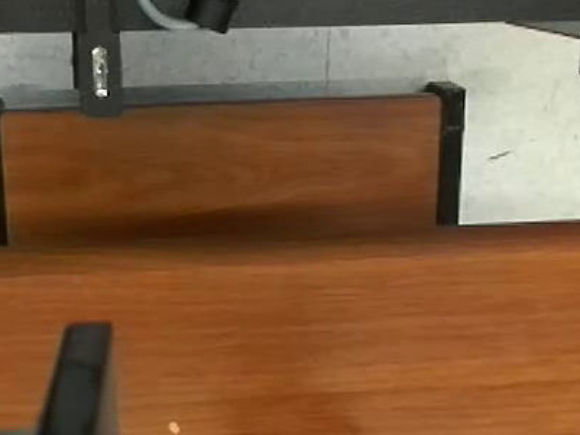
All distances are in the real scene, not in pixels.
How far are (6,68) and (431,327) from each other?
0.820m

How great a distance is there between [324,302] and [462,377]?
7.4 centimetres

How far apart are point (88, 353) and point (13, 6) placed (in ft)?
1.097

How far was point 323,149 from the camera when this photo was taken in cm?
77.3

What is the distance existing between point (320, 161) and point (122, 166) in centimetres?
14.3

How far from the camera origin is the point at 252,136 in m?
0.762

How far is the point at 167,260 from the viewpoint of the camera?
0.442 metres

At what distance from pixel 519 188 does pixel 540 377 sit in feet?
2.842

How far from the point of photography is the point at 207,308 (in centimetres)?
44.7

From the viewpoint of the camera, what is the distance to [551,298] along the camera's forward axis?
472mm

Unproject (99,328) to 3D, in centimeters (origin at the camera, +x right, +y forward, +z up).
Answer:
(-2.7, 14.7, -1.6)

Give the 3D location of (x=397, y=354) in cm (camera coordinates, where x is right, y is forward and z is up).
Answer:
(4.6, 46.7, -6.0)

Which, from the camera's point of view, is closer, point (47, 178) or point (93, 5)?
point (93, 5)

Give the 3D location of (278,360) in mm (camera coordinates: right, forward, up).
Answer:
(-5, 458, -62)

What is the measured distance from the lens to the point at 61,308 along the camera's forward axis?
43.7cm

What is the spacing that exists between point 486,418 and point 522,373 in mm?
26

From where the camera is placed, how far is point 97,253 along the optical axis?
0.441m

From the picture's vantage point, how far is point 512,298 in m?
0.468

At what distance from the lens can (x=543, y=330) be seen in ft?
1.558
